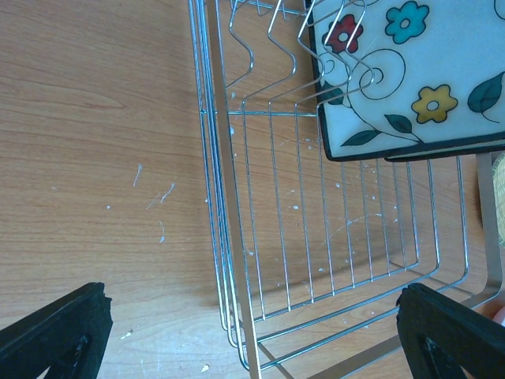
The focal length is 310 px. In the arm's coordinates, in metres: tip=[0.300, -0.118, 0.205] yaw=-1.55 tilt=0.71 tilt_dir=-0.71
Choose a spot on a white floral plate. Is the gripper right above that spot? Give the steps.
White floral plate: at (434, 53)
Spot straight below the gripper: (141, 247)
Offset right in the image ≈ 0.213 m
Offset up in the image ≈ 0.164 m
Image right, in the arm's axes = (cos(yaw), sin(yaw)) = (cos(-1.55), sin(-1.55)) = (0.021, -1.000)
Image up, in the arm's axes = (-sin(yaw), cos(yaw)) = (1.000, 0.021)
Move = offset right × image right + offset up × image up = 0.213 × (0.021, -1.000) + 0.164 × (1.000, 0.021) = (0.168, -0.210) m
New position = tip + move = (0.300, -0.118) + (0.168, -0.210) = (0.468, -0.328) m
Length of the move = √(0.168² + (-0.210)²) = 0.269 m
Lined up (within 0.02 m)? 0.269 ≥ 0.02, so no
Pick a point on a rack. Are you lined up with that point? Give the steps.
Rack: at (319, 240)
Spot straight below the gripper: (141, 247)
Offset right in the image ≈ 0.197 m
Offset up in the image ≈ -0.003 m
Image right, in the arm's axes = (cos(yaw), sin(yaw)) = (cos(-1.55), sin(-1.55)) = (0.021, -1.000)
Image up, in the arm's axes = (-sin(yaw), cos(yaw)) = (1.000, 0.021)
Move = offset right × image right + offset up × image up = 0.197 × (0.021, -1.000) + (-0.003) × (1.000, 0.021) = (0.001, -0.197) m
New position = tip + move = (0.300, -0.118) + (0.001, -0.197) = (0.301, -0.315) m
Length of the move = √(0.001² + (-0.197)²) = 0.197 m
Lined up (within 0.02 m)? 0.197 ≥ 0.02, so no
